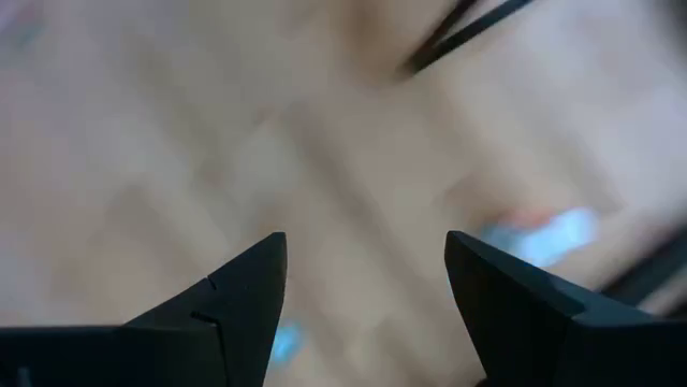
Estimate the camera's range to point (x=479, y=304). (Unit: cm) 8.7 cm.
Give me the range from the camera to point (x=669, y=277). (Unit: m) 0.290 m, roughly.
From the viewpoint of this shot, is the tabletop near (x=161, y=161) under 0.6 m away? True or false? true
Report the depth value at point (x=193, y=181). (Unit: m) Roughly 0.267 m.
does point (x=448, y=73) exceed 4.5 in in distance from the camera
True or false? true
